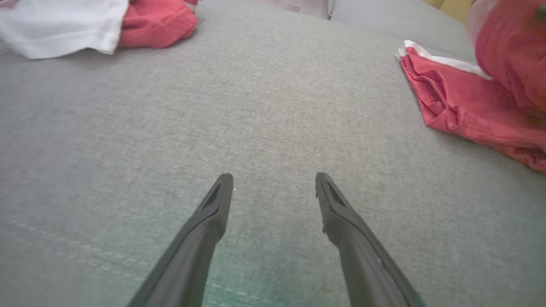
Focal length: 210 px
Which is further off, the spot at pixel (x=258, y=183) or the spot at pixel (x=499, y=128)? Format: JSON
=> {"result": "spot at pixel (x=499, y=128)"}
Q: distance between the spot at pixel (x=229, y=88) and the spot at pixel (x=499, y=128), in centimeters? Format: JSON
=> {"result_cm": 21.4}
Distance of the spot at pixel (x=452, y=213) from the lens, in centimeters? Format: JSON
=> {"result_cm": 13.3}
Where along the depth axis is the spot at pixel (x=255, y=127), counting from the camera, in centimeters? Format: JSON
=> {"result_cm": 14.9}
